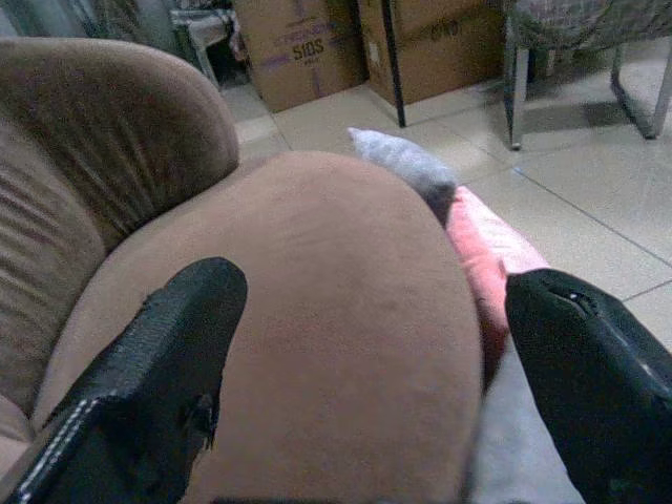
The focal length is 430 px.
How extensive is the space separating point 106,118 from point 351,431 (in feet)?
2.00

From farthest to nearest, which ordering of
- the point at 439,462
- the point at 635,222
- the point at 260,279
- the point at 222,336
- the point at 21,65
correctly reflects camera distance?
the point at 635,222, the point at 21,65, the point at 260,279, the point at 439,462, the point at 222,336

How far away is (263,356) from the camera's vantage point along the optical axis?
16.12 inches

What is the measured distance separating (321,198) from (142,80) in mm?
366

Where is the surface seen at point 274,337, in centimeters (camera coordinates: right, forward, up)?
(-6.1, 42.2, -8.3)

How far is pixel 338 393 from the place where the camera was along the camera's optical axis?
370 mm

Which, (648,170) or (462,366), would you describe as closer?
(462,366)

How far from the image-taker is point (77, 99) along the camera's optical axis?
65.3 cm

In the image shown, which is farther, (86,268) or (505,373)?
(86,268)

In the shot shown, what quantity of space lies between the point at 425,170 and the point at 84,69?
0.55m

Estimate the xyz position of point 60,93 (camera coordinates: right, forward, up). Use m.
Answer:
(-0.411, 0.641, 0.238)

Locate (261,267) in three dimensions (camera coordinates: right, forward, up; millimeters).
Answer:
(-88, 506, -16)

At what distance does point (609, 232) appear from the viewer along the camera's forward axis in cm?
98.8

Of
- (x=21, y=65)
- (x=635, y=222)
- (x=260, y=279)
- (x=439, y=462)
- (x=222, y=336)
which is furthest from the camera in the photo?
(x=635, y=222)

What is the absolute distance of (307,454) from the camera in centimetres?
34.1

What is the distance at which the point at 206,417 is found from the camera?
76mm

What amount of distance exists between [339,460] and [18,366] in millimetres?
380

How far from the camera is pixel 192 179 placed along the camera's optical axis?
0.77 m

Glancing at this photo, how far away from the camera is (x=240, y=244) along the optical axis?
560mm

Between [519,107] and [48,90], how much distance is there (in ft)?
3.83

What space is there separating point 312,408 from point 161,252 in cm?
37.3

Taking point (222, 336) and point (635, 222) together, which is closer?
point (222, 336)

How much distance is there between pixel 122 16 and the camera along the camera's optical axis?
128.9 centimetres
